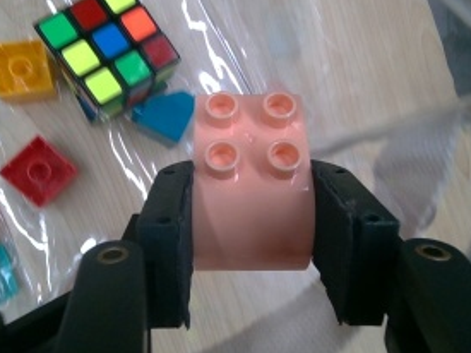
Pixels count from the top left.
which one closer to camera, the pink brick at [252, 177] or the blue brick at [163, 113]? The pink brick
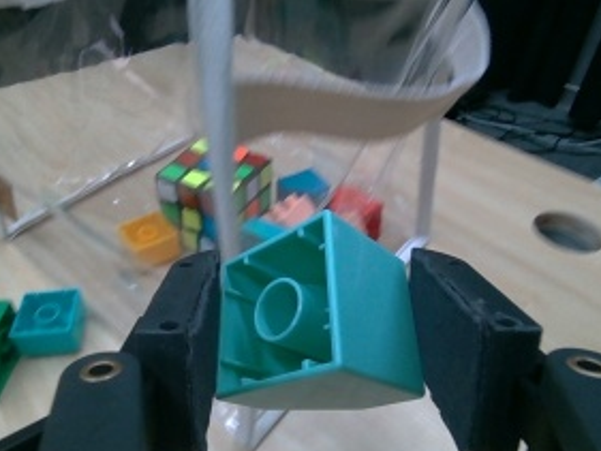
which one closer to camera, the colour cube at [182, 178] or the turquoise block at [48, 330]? The turquoise block
